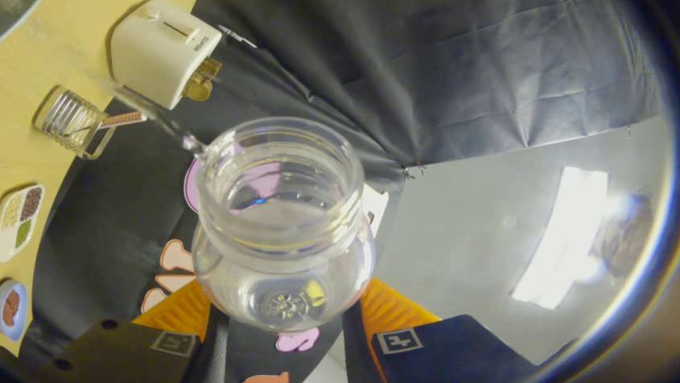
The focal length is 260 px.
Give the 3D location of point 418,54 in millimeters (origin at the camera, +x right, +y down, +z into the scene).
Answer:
(309, -547, 805)

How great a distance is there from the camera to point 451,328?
77 mm

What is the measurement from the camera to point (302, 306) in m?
0.099

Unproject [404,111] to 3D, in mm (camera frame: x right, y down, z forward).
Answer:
(298, -394, 1100)

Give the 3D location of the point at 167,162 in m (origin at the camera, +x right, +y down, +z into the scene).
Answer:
(-0.510, -0.088, 0.664)

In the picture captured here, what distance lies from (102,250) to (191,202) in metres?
0.336

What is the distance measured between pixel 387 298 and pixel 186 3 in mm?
717

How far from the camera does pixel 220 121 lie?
79.7cm

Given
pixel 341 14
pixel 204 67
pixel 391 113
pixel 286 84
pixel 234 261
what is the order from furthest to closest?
1. pixel 391 113
2. pixel 286 84
3. pixel 341 14
4. pixel 204 67
5. pixel 234 261

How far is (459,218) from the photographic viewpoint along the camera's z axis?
5.198ft

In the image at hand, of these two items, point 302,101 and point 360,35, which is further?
point 302,101

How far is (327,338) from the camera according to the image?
3.643ft

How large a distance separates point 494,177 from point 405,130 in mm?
834

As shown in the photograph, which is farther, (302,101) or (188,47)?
(302,101)

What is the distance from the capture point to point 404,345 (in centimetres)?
7.3

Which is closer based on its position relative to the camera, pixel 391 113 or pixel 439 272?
pixel 391 113

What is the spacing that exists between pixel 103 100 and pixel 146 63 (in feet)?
0.707

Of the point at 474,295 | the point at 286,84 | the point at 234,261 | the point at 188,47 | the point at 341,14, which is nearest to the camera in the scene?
the point at 234,261

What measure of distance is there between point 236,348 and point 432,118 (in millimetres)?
1348

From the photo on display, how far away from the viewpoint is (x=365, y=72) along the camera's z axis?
92.3 centimetres

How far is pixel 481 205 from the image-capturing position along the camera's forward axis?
1.560m

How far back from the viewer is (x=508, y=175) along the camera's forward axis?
5.022ft

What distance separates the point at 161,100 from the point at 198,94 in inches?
3.04
